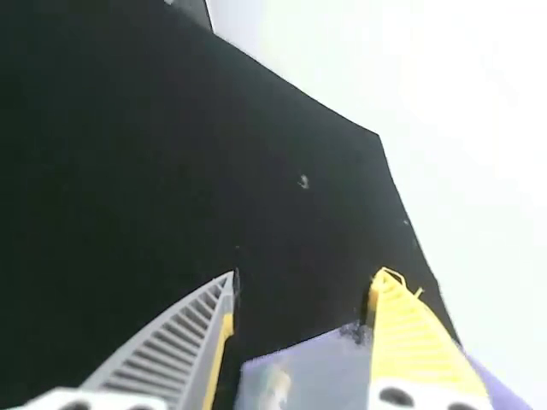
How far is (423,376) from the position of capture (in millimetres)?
85

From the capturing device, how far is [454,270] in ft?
2.070

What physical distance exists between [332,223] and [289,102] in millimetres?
176

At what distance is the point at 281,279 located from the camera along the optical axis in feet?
1.149

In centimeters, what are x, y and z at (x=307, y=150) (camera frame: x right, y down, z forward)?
(5.5, -6.4, 49.8)

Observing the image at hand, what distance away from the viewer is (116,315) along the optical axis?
0.226 metres

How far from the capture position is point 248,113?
43.3cm

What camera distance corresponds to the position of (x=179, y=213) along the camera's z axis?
296 mm

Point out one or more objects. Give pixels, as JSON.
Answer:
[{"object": "pouch", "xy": [299, 379]}]

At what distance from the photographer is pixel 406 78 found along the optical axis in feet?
2.437

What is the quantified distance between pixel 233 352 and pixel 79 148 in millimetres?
175

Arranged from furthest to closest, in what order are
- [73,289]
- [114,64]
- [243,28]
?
[243,28] → [114,64] → [73,289]

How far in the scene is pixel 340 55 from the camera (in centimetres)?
84.9

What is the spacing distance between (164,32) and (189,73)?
0.154ft

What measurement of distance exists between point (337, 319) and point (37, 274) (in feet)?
0.899

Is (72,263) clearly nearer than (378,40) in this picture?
Yes

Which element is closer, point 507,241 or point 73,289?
point 73,289

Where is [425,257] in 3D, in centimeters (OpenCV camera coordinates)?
(26.5, 9.4, 64.4)
